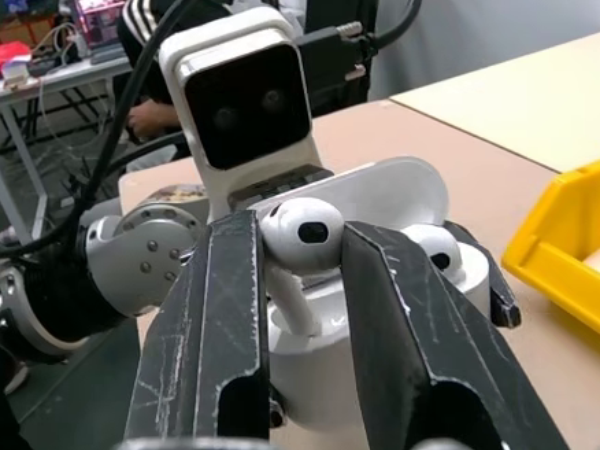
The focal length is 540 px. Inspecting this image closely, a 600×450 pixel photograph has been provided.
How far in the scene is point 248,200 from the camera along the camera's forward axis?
19.2 centimetres

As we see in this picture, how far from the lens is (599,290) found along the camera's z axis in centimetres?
29.0

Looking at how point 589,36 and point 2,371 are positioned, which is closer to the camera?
point 2,371

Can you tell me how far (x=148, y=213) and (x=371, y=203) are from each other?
0.531 feet

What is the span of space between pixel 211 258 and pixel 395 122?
631 mm

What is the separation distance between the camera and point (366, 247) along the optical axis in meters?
0.086

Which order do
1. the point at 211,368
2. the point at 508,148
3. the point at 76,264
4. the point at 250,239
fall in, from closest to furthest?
the point at 211,368 < the point at 250,239 < the point at 76,264 < the point at 508,148

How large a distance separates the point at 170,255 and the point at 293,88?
121mm

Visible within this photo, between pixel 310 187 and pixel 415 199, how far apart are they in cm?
2.5

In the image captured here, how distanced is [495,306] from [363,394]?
3.41 inches

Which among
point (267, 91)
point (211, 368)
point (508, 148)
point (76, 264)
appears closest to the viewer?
point (211, 368)

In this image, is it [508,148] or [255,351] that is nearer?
[255,351]

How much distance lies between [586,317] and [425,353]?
0.874 ft

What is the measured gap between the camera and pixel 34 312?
0.922 feet

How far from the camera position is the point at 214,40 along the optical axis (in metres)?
0.170

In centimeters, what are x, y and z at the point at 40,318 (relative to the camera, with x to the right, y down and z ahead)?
(-14.0, 5.1, 28.3)

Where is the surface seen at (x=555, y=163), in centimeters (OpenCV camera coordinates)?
(23.2, -5.6, 50.3)

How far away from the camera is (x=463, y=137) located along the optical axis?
598mm

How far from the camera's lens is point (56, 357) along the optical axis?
0.302 meters

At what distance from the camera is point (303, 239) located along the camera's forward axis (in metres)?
0.099

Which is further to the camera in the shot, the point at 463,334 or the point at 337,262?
the point at 337,262

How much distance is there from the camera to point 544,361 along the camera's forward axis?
0.302 m

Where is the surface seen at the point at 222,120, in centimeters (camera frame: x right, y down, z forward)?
(-2.6, -3.5, 17.9)
